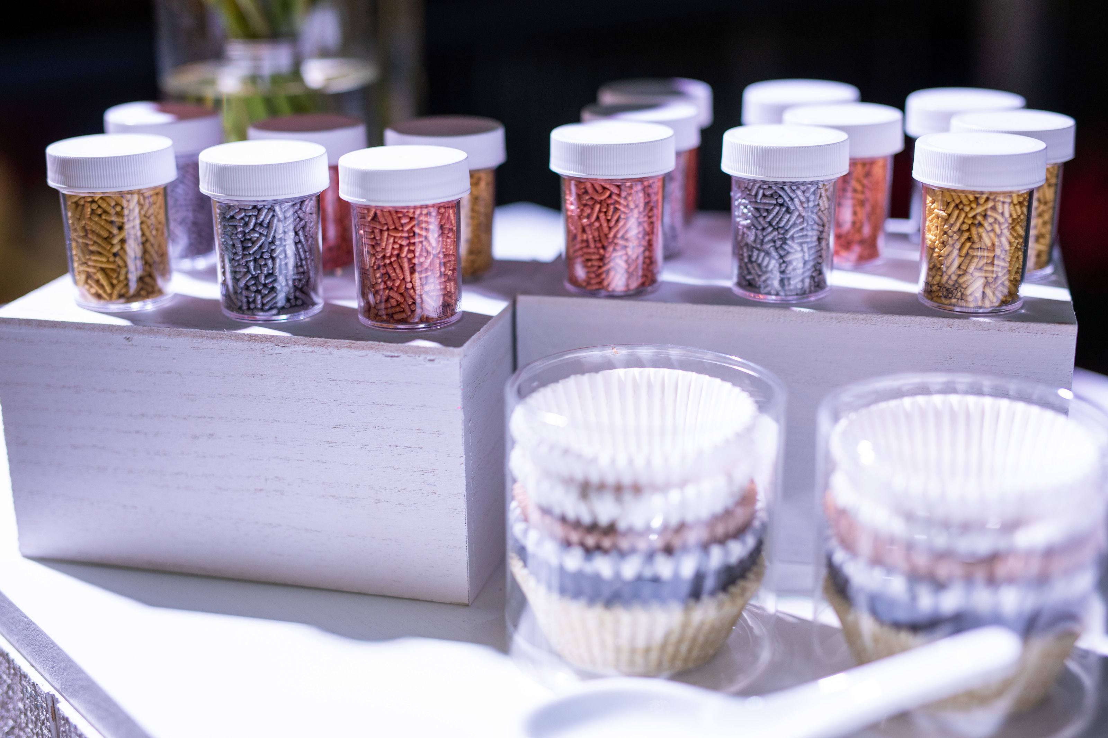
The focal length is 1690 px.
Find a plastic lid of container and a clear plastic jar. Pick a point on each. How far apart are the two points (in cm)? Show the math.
Plastic lid of container: pixel (111, 163), depth ≈ 53.5 cm
Clear plastic jar: pixel (642, 512), depth ≈ 46.0 cm
Offset in the image plane ≈ 19.5 cm
Depth offset = 53.5 - 46.0 = 7.5 cm
Total distance = √(offset in the image plane² + depth offset²) = √(19.5² + 7.5²) = 20.9 cm
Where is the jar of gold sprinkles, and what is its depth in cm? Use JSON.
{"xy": [976, 217], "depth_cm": 51.5}
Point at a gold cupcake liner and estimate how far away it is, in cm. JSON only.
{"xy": [637, 627], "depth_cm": 47.1}
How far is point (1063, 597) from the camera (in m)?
0.45
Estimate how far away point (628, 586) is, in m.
0.47
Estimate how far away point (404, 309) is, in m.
0.53
